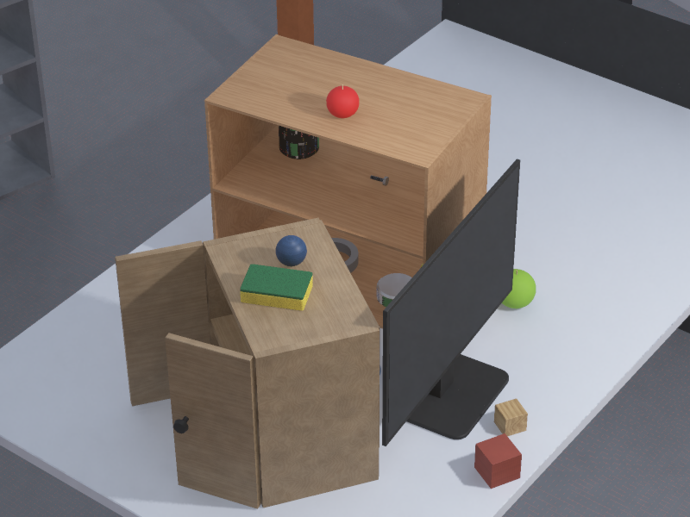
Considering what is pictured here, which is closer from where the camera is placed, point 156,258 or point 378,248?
point 156,258

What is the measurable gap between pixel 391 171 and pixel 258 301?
2.196 feet

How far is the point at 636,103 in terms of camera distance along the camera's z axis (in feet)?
14.453

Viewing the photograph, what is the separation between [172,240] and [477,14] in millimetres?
1116

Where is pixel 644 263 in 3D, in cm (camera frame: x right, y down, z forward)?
(63.8, 1.0, 392.6)

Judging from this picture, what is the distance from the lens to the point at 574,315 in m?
3.792

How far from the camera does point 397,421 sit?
338.8 centimetres

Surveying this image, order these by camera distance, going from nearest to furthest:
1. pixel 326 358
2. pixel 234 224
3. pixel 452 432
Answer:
pixel 326 358
pixel 452 432
pixel 234 224

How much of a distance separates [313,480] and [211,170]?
0.728 meters

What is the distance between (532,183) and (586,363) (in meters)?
0.610

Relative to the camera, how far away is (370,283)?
386.9 cm

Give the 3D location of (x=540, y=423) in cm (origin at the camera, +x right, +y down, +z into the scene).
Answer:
(37.5, 31.7, 354.2)

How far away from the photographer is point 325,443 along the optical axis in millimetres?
3323

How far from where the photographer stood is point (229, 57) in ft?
19.093

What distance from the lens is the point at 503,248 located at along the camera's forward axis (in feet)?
11.820

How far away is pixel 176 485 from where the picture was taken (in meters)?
3.418

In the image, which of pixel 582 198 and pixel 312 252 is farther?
pixel 582 198
